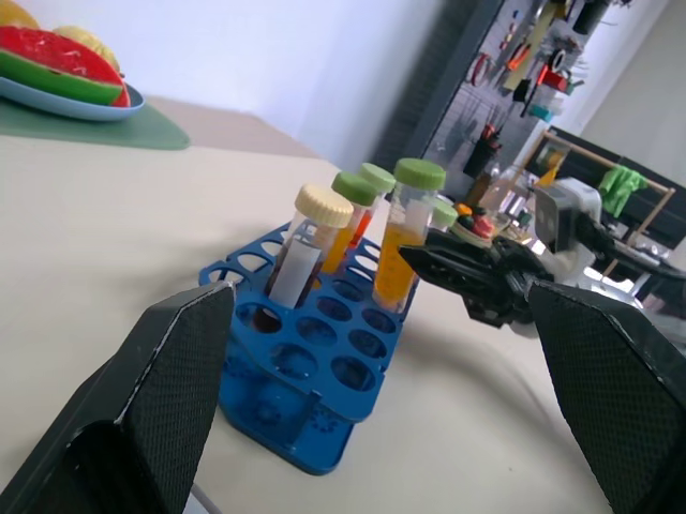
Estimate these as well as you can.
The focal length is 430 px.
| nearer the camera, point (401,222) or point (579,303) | point (579,303) |
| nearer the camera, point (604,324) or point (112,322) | point (604,324) |
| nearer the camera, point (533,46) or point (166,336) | point (166,336) |
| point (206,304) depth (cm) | 9 |
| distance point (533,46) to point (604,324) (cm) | 150 |
